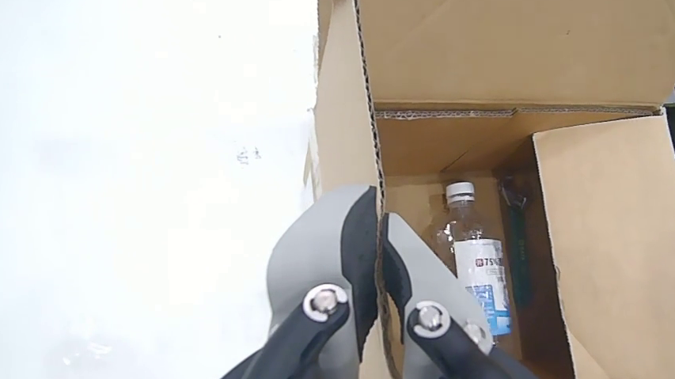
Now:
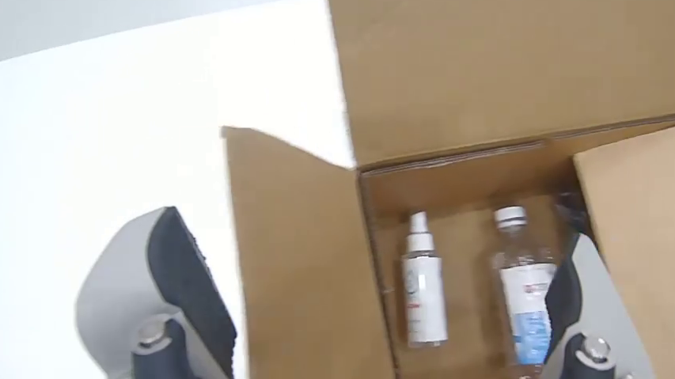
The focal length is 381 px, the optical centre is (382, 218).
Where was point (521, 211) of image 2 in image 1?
[470, 188]
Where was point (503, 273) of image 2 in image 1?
[455, 245]
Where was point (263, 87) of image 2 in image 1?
[212, 22]
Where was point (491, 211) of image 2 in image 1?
[441, 186]
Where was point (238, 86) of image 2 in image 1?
[183, 16]
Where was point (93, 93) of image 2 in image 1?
out of view
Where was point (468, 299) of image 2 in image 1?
hidden
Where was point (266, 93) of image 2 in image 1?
[215, 29]
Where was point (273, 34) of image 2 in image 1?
out of view
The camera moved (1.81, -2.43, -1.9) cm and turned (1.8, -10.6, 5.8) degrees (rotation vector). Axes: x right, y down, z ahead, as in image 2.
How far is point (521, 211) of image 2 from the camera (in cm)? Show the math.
In image 1: (470, 188)
Lens distortion: small
Corrected for the turn = (470, 188) rotated by (-1.8, 10.6, -5.8) degrees = (545, 186)
Disparity in y = 186 − 211 = -25 px
Pixels from centre = 186 − 218 = -32 px
Depth = (focal length × move down − pixels from centre × move ahead) / disparity = (381 × (-2.43) − (-32) × (-1.9)) / (-25) = (-925.83 − 60.8) / (-25) = -986.63 / (-25) = 39.5 cm
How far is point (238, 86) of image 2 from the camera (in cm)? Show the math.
In image 1: (183, 16)
Lens distortion: too large to triangulate
Depth ≈ 45.5 cm
